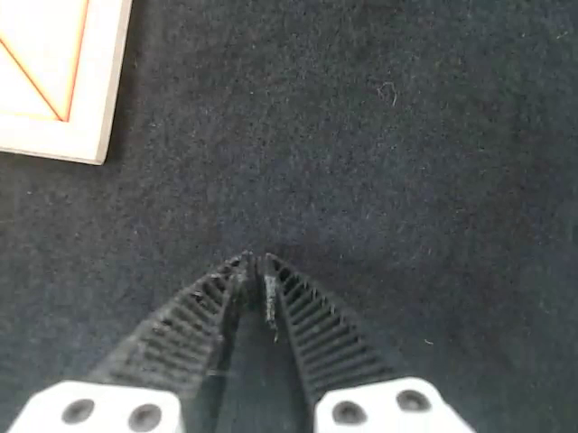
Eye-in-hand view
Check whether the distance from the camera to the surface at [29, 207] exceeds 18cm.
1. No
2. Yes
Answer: 1
